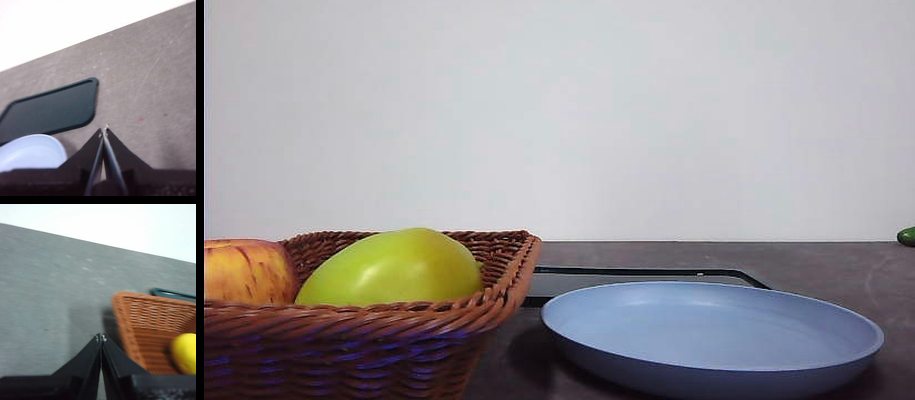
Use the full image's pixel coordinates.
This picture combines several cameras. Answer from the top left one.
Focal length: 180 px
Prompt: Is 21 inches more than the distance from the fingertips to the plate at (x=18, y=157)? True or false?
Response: true

